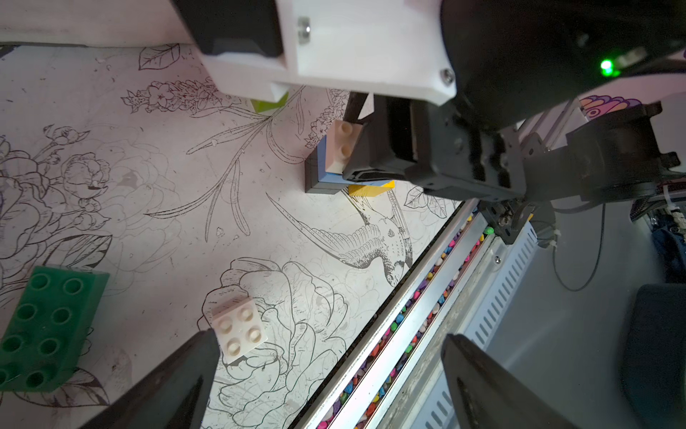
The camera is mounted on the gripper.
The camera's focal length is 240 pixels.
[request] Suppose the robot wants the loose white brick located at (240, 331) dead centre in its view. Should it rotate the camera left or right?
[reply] left
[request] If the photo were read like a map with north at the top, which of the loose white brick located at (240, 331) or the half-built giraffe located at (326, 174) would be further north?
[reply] the half-built giraffe
